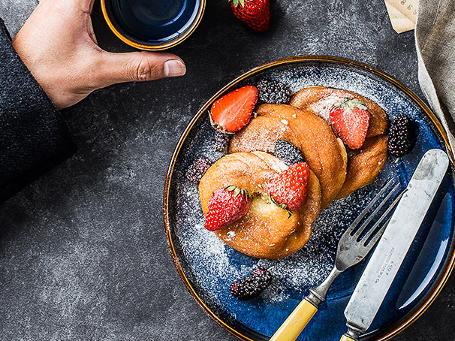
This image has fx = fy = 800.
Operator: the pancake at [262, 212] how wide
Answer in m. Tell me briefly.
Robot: Width-wise, the pancake at [262, 212] comes in at 0.083 m.
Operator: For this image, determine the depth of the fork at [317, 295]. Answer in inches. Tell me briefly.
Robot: Looking through the camera, the fork at [317, 295] is about 22.2 in away.
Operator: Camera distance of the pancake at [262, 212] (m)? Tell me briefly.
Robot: The pancake at [262, 212] appears at a camera distance of 0.552 m.
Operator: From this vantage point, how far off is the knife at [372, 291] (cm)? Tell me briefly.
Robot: From the lens, the knife at [372, 291] is about 56.4 cm away.
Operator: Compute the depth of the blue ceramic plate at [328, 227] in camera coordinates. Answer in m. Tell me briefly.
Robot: The blue ceramic plate at [328, 227] has a depth from the camera of 0.578 m.
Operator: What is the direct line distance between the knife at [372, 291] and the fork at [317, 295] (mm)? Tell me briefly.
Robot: Taking depth into account, the knife at [372, 291] and the fork at [317, 295] are 39 mm apart.
